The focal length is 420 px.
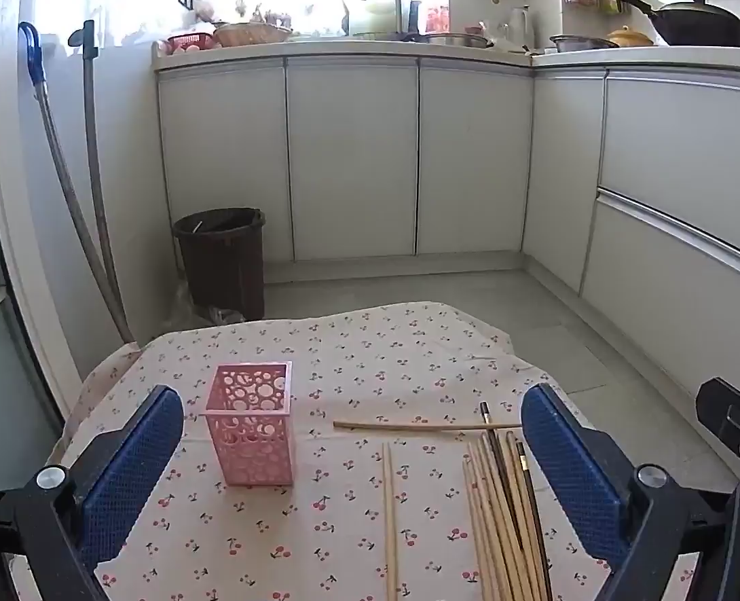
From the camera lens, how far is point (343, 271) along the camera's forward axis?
1405 mm

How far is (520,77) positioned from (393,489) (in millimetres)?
1300

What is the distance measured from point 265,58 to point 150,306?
78.8 centimetres

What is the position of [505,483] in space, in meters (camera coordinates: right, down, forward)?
(0.134, 0.181, 0.371)

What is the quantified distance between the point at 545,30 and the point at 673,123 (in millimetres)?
1094

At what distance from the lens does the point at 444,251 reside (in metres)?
1.424

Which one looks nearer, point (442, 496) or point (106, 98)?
point (442, 496)

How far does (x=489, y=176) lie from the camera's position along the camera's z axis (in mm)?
1316

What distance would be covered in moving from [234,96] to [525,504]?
1.217 m

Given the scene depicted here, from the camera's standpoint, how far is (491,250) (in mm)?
1448

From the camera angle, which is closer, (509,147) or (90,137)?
(90,137)

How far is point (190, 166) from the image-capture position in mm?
1161

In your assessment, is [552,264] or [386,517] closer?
[386,517]

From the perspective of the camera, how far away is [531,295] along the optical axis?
1.328 meters

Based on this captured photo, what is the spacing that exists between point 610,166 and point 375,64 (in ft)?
2.400

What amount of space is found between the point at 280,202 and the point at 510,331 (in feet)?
2.593

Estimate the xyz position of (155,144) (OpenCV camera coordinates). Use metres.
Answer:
(-0.641, -0.460, 1.069)

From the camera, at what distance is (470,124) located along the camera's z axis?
4.030 feet

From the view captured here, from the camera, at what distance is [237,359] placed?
1.813 feet

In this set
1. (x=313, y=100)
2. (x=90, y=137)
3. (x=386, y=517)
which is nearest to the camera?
(x=386, y=517)

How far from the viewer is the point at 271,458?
1.157 feet

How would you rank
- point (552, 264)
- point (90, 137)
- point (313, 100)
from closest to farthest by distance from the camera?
1. point (90, 137)
2. point (313, 100)
3. point (552, 264)

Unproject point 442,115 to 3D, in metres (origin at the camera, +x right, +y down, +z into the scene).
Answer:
(0.232, -0.572, 1.204)
